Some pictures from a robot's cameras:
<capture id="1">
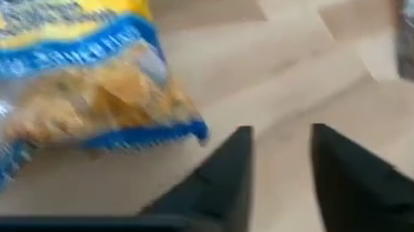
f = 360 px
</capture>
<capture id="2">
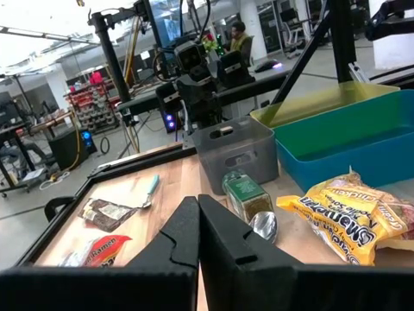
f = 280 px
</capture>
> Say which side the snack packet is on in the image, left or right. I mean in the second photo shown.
right
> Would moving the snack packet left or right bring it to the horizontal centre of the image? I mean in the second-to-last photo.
right
